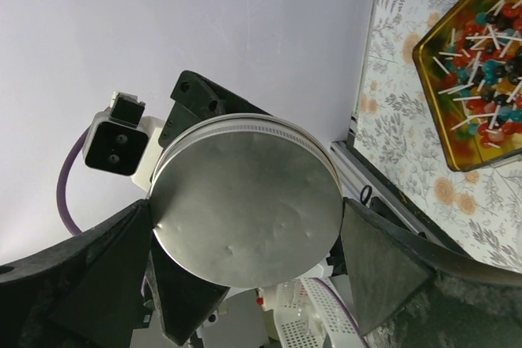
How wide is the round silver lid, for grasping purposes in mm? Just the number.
76
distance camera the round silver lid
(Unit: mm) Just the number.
134
